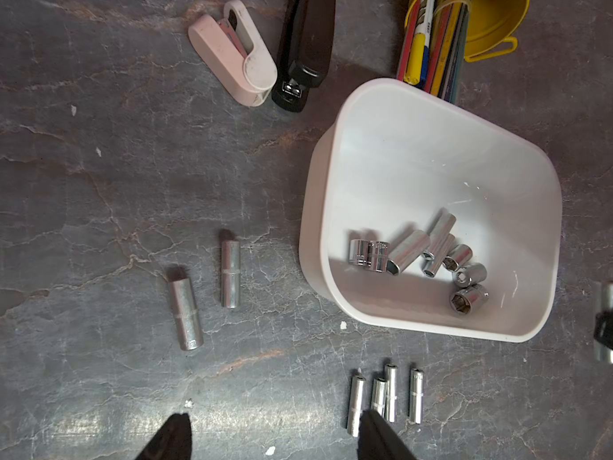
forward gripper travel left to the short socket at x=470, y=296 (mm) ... 190
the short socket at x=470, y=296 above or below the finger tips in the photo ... above
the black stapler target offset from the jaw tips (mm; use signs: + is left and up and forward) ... (-27, +138, +207)
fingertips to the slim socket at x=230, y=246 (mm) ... 148
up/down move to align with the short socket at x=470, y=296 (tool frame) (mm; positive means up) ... -82
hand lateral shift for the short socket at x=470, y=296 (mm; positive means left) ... -199
